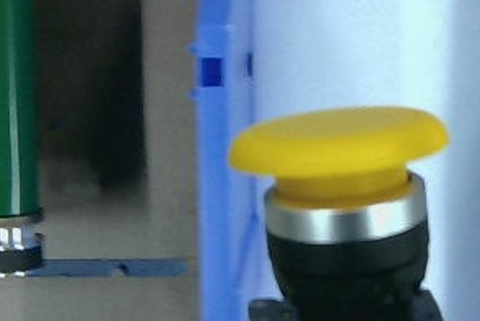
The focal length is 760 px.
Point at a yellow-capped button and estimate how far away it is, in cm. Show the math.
Position in the image: (340, 157)
Edges: (235, 167), (439, 148)
Size in pixels = sqrt((439 - 235)^2 + (167 - 148)^2) = 205 px
True size: about 3.9 cm
Depth = focal length * true size / size in pixels = 760 * 3.9 / 205 = 14.5 cm
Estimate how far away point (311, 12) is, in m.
0.366
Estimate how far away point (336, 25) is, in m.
0.367
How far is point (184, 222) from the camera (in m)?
0.413
